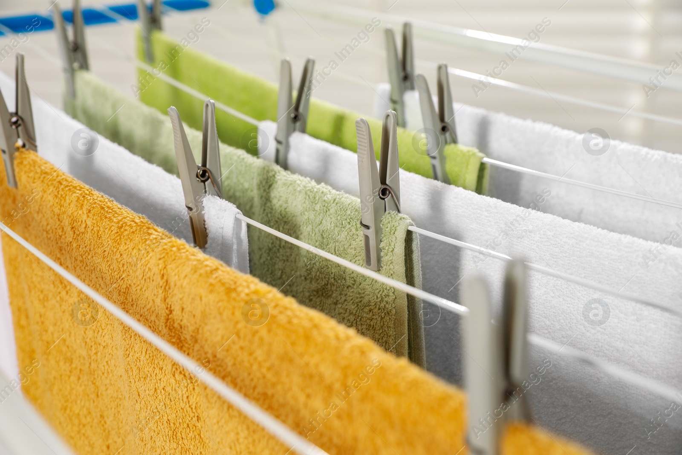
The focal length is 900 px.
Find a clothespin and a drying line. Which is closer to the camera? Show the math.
Clothespin: at (377, 183), depth ≈ 42.9 cm
Drying line: at (363, 270), depth ≈ 38.7 cm
Comparison: 38.7 < 42.9
Closer: drying line
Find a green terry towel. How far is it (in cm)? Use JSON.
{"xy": [288, 218], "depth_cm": 48.3}
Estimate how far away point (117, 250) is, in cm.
41.8
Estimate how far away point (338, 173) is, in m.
0.505
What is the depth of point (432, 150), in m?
0.511
